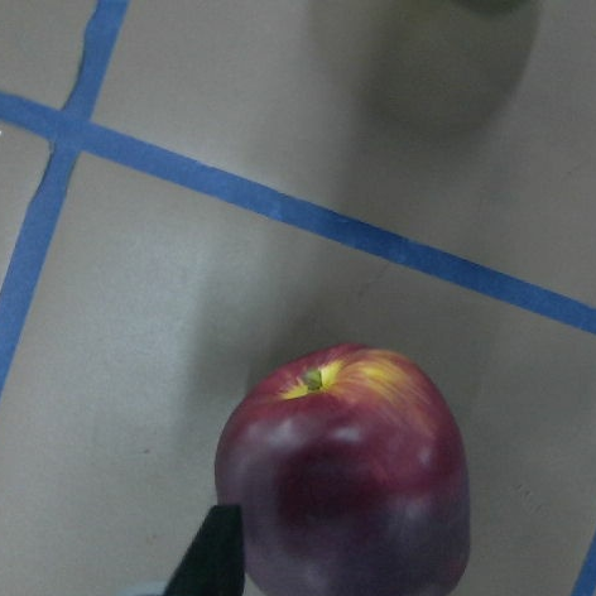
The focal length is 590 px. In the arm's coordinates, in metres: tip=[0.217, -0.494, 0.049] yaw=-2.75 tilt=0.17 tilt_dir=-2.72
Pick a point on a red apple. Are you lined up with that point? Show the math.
Red apple: at (341, 464)
Spot straight below the gripper: (417, 515)
Error right in the image ≈ -0.020 m
Error up in the image ≈ 0.017 m
Image right, in the arm's axes = (cos(yaw), sin(yaw)) = (cos(-2.75), sin(-2.75)) = (-0.924, -0.382)
Image up, in the arm's axes = (-sin(yaw), cos(yaw)) = (0.382, -0.924)
Move = error right × image right + error up × image up = -0.020 × (-0.924, -0.382) + 0.017 × (0.382, -0.924) = (0.025, -0.008) m
New position = tip + move = (0.217, -0.494) + (0.025, -0.008) = (0.242, -0.502) m
Length of the move = √(0.025² + (-0.008)²) = 0.026 m
Lined up (within 0.02 m)? 0.026 ≥ 0.02, so no
